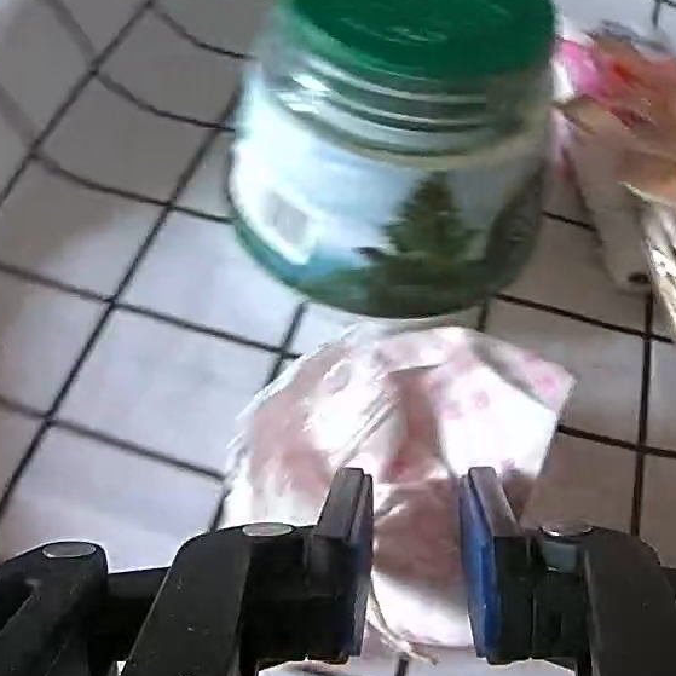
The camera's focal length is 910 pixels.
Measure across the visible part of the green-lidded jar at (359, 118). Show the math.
Physical size: about 7.2 cm
Edges: (240, 99), (549, 150)
Size in the image = sqrt((549 - 240)^2 + (150 - 99)^2) = 313 px
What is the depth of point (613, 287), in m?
0.255
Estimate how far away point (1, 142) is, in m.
0.236
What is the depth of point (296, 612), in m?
0.095
